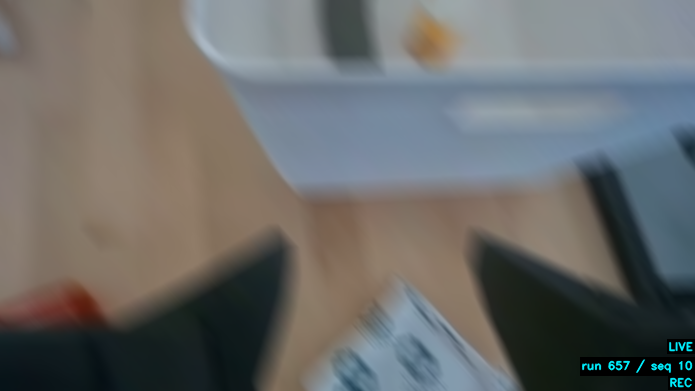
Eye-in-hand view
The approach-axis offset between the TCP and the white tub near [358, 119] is 2.4 in.
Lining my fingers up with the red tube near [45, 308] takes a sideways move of 9.2 in left.
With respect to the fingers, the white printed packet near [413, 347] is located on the right.
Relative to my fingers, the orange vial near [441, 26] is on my right.
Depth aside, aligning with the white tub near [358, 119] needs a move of 0.2 in left and 1.3 in up.
